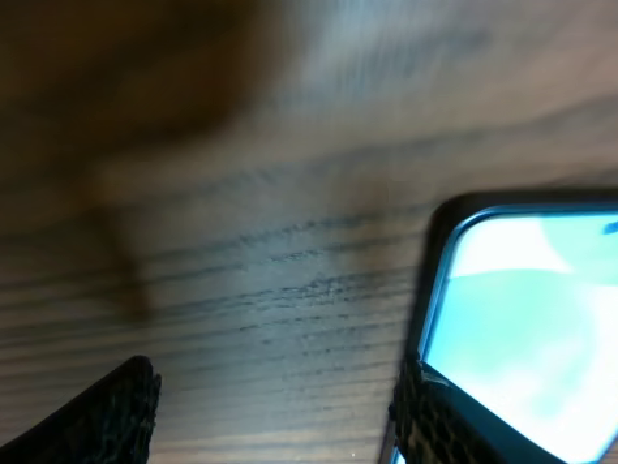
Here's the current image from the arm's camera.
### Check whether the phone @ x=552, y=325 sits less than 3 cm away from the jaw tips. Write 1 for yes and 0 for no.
0

